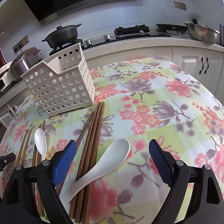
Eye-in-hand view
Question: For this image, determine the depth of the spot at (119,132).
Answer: 19.0 centimetres

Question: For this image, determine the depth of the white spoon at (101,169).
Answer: 13.6 centimetres

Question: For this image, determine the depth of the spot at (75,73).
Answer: 19.6 centimetres

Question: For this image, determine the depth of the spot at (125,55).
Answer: 43.1 centimetres

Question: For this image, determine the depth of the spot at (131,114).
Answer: 21.4 centimetres

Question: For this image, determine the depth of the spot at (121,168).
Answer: 14.3 centimetres

